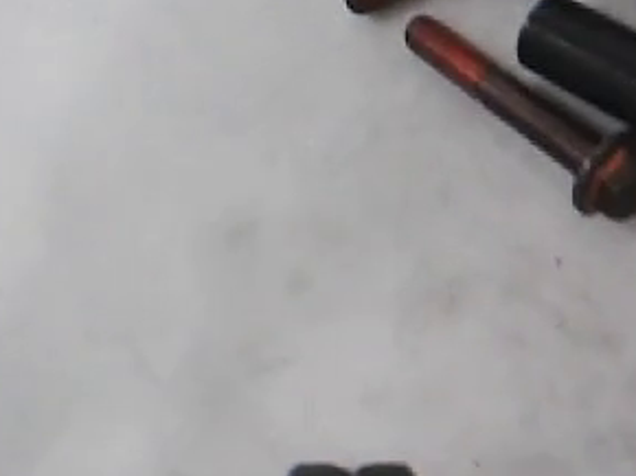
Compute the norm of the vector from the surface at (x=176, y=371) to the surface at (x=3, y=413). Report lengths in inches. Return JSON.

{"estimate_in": 3.4}

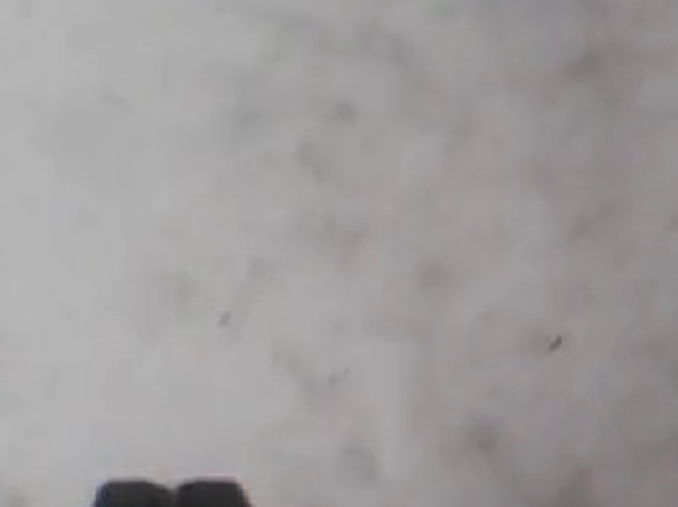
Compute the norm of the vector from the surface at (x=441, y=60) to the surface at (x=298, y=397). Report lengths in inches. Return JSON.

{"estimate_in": 3.3}

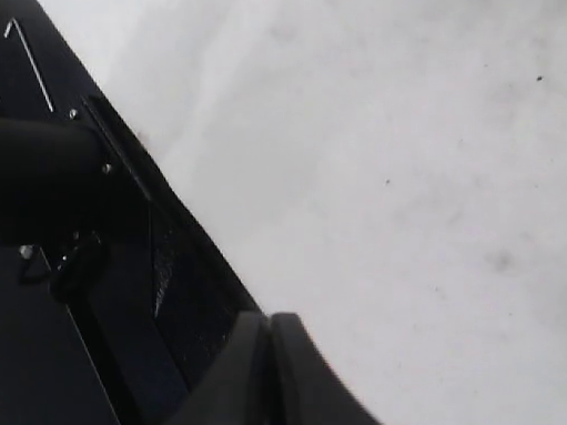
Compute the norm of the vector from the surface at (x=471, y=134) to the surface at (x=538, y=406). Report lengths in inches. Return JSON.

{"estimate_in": 4.5}

